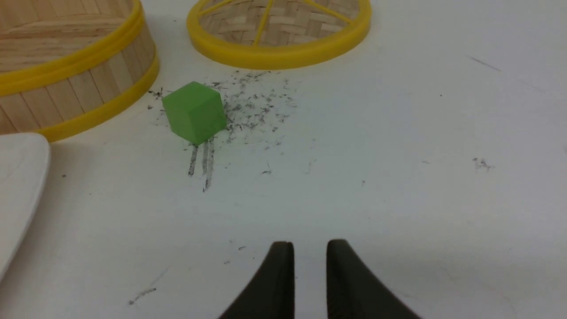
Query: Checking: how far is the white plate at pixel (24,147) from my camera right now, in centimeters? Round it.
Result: 31 centimeters or so.
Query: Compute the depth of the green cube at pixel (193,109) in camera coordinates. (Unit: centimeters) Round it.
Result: Around 32 centimeters.
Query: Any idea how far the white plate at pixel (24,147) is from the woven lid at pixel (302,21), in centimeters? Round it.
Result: Approximately 29 centimeters.
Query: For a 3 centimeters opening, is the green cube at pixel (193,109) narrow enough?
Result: no
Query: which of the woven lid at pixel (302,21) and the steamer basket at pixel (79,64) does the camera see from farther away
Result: That's the woven lid.
